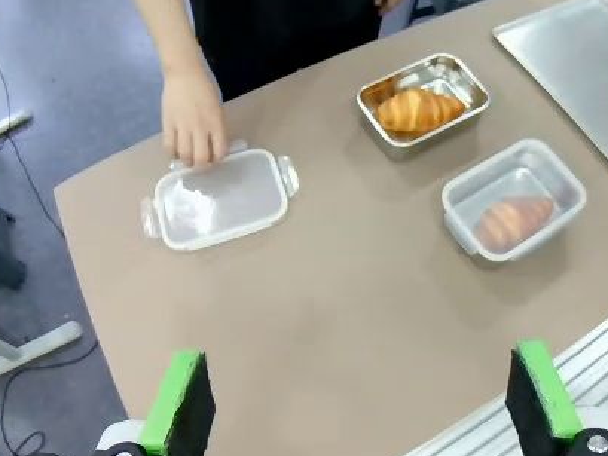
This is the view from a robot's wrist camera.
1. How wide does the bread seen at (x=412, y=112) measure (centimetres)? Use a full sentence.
The width across the bread seen at (x=412, y=112) works out to 6.6 cm.
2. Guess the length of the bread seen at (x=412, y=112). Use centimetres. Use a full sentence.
From one end to the other, the bread seen at (x=412, y=112) is roughly 13.2 cm.
